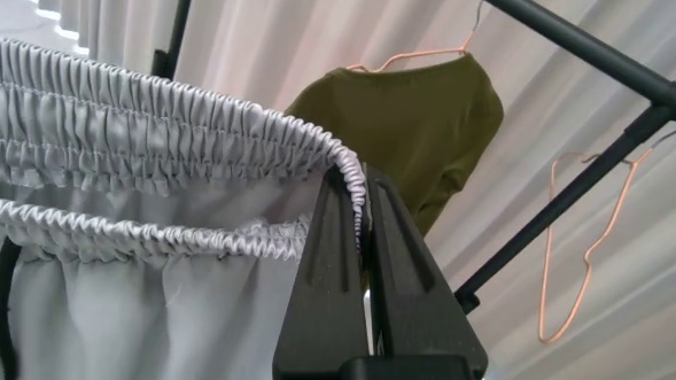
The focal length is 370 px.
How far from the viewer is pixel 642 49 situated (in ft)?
2.871

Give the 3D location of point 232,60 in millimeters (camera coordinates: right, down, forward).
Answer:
(-436, -535, 1503)

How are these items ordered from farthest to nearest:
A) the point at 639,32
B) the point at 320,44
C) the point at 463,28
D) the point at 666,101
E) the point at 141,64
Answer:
the point at 141,64
the point at 320,44
the point at 463,28
the point at 639,32
the point at 666,101

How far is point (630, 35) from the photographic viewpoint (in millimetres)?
876

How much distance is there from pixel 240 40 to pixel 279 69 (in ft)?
0.668

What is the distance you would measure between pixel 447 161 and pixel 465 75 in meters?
0.146

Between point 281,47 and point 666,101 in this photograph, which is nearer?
point 666,101

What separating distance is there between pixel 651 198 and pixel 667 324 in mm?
368

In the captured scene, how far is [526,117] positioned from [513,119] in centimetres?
3.2

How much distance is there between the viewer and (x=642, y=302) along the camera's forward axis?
1.057 meters

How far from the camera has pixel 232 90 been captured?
153.4cm

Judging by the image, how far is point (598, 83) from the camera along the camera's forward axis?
0.934 m

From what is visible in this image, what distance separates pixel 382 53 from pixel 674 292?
3.450 feet

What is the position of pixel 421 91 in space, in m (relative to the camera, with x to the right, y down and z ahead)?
(0.118, -0.141, 0.530)

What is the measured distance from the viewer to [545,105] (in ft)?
3.356

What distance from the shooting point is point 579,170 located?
1037mm

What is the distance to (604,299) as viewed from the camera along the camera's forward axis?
111.2 cm

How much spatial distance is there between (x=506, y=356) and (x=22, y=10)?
2.852 metres

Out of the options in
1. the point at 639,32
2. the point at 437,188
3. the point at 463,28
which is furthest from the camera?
the point at 463,28

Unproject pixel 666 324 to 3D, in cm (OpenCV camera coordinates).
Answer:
(90.1, 37.0, 104.6)

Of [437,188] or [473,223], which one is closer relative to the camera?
[437,188]

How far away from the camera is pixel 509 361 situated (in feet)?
4.439

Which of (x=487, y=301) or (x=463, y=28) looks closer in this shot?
(x=463, y=28)
